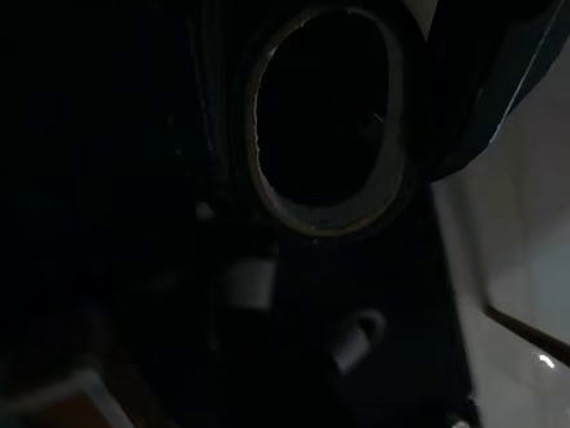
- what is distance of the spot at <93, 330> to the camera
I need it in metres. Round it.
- 0.84 metres or so.
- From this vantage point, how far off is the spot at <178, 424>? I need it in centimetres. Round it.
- It's about 94 centimetres away.
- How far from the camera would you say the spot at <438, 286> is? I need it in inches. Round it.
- Looks like 41 inches.
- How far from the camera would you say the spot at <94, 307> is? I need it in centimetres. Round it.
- Close to 89 centimetres.
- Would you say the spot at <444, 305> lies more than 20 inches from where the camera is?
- yes
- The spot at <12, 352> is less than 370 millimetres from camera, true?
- no
